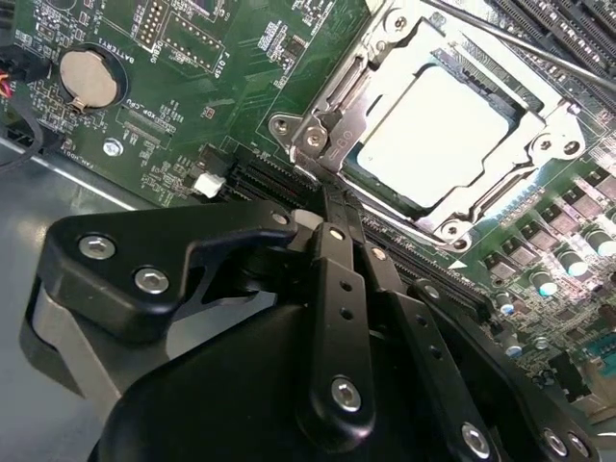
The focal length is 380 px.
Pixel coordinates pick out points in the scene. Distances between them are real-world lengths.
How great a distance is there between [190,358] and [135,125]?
0.12 meters

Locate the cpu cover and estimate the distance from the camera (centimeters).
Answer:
[539,126], 13.2 centimeters

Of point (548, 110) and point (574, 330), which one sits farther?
point (574, 330)

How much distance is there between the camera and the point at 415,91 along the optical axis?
0.416 feet

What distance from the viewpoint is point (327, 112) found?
13.6 centimetres

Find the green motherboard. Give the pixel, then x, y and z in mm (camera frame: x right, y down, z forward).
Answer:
[242,78], at (-23, -54, 136)

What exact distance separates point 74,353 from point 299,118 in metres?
0.10

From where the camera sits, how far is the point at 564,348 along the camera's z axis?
0.670ft

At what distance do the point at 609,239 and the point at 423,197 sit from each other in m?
0.08

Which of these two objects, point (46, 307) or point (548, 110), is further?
point (548, 110)

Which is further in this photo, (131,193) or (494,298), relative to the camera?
(494,298)

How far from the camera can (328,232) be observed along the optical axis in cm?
11.9

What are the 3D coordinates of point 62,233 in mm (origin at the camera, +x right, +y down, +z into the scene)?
(-45, 1, 70)

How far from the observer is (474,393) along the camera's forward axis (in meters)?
0.09

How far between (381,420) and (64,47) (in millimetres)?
155

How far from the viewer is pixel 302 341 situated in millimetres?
77

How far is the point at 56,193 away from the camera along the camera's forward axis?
0.15 meters

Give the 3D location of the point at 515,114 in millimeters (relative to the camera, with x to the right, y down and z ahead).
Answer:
(73, -40, 132)

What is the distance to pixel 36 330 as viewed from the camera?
0.07 m
